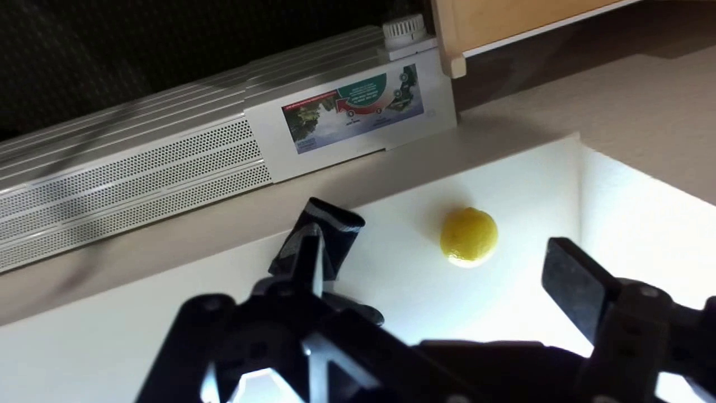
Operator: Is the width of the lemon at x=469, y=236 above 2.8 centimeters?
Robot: Yes
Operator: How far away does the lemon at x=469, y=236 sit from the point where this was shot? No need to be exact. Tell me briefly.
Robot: From where the picture was taken, the lemon at x=469, y=236 is about 47 centimeters away.
